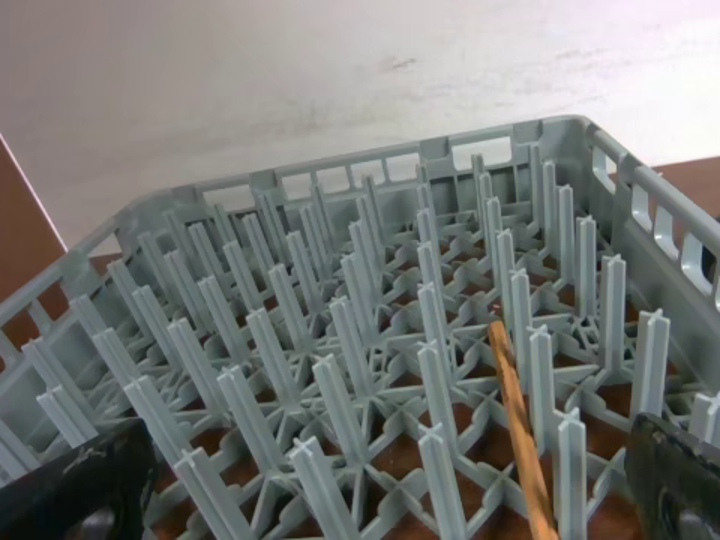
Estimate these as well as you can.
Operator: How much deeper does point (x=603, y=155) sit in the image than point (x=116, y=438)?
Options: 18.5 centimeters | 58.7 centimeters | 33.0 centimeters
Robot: 33.0 centimeters
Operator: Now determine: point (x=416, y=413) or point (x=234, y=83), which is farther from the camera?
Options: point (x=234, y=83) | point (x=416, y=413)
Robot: point (x=234, y=83)
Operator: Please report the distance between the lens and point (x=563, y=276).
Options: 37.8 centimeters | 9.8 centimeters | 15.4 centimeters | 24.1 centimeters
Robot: 37.8 centimeters
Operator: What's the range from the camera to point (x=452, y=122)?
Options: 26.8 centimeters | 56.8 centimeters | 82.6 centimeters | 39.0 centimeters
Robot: 56.8 centimeters
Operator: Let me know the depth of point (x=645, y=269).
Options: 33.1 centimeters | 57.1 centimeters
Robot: 33.1 centimeters
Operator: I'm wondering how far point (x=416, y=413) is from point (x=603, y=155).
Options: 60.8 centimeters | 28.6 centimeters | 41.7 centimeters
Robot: 28.6 centimeters
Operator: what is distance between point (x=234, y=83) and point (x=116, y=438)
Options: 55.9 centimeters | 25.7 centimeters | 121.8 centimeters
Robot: 55.9 centimeters
